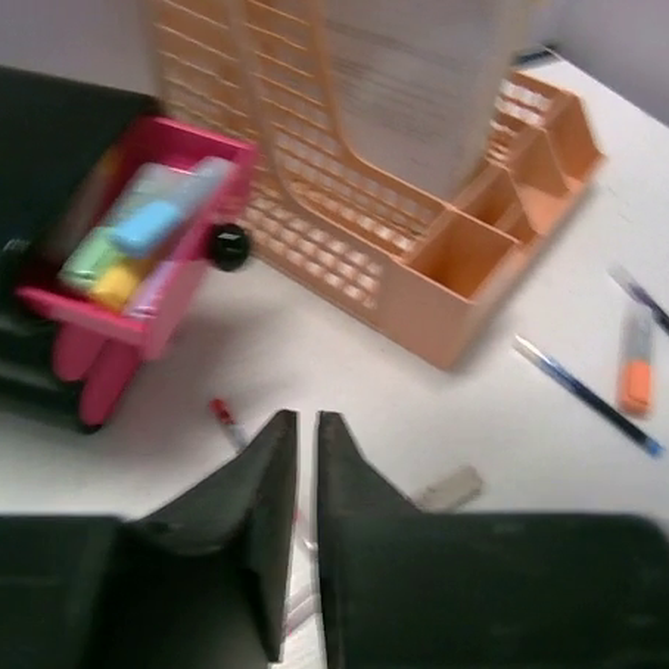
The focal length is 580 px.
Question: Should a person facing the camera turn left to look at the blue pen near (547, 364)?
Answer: yes

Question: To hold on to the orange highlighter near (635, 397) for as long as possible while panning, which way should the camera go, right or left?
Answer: right

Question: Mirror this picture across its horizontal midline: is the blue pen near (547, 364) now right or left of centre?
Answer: right

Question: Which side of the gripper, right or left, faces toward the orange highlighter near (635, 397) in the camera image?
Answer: right

